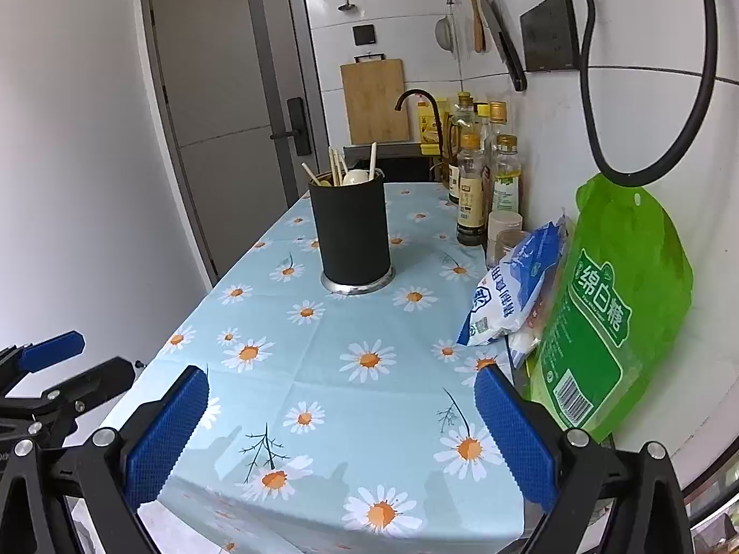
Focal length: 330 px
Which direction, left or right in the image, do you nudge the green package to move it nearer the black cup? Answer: left
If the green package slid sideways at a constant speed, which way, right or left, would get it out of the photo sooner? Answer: right
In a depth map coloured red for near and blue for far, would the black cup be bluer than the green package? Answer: yes
